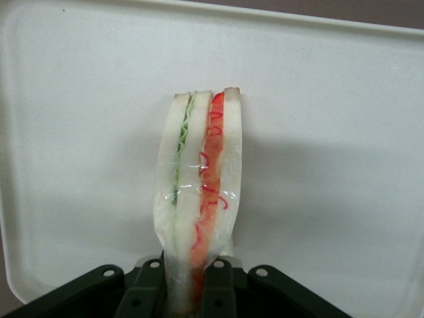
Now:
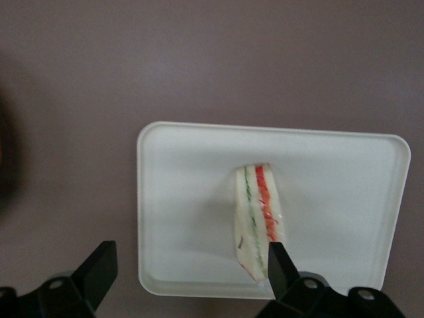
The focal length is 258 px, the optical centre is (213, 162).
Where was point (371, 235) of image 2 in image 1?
[414, 233]
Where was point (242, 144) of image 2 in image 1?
[188, 46]
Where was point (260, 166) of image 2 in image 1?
[221, 94]
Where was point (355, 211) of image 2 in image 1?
[390, 188]
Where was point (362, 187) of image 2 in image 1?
[409, 145]
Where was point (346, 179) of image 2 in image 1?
[380, 129]
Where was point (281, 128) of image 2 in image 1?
[266, 17]
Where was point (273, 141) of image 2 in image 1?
[249, 44]
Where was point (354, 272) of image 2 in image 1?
[376, 292]
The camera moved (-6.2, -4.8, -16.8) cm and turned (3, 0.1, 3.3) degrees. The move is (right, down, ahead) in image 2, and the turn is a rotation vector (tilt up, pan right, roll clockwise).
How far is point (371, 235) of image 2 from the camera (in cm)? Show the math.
Same point in image 1: (414, 233)
Lens distortion: small
Corrected for the turn = (414, 233) rotated by (-3, -0.1, -3.3) degrees = (420, 236)
Shift in x = 420 - 371 = 49 px
Pixels from centre = 420 - 213 = 207 px
Depth = (focal length × move right - pixels from centre × move ahead) / shift = (258 × (-6.2) - 207 × (-16.8)) / 49 = (-1599.6 - (-3477.6)) / 49 = 1878 / 49 = 38.3 cm
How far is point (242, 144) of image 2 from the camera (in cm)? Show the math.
Same point in image 1: (188, 46)
Lens distortion: small
Corrected for the turn = (188, 46) rotated by (-3, -0.1, -3.3) degrees = (182, 63)
Shift in y = 63 - 144 = -81 px
Pixels from centre = 63 - 162 = -99 px
Depth = (focal length × move down - pixels from centre × move ahead) / shift = (258 × (-4.8) - (-99) × (-16.8)) / (-81) = (-1238.4 - 1663.2) / (-81) = -2901.6 / (-81) = 35.8 cm
